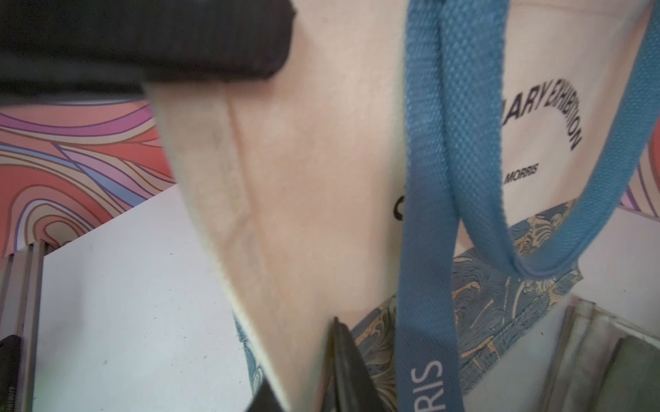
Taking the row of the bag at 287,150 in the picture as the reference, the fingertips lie below it.
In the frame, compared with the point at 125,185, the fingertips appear lower.
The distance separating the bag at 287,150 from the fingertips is 0.072 meters.
